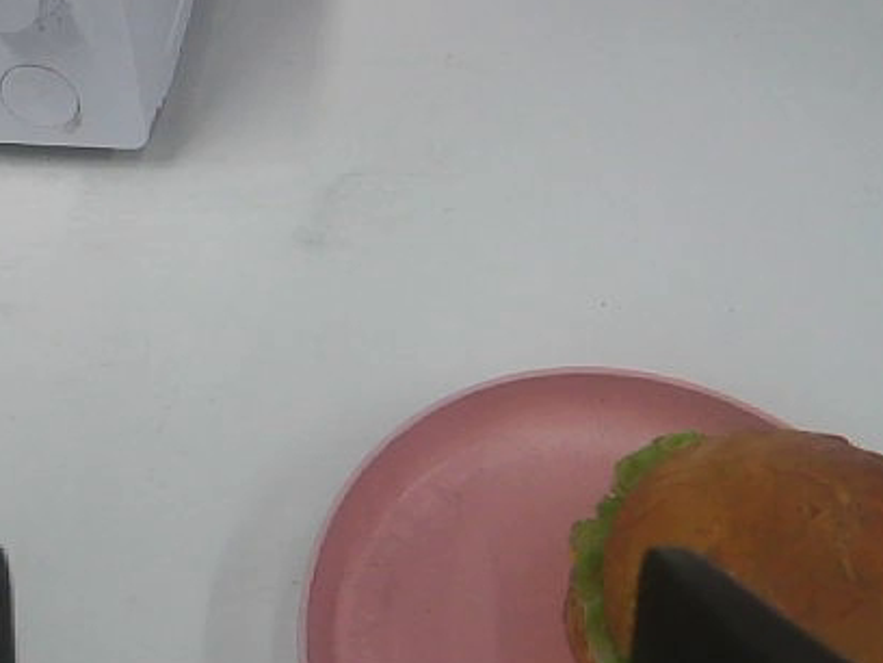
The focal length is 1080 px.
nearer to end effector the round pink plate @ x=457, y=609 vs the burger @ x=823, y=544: The burger
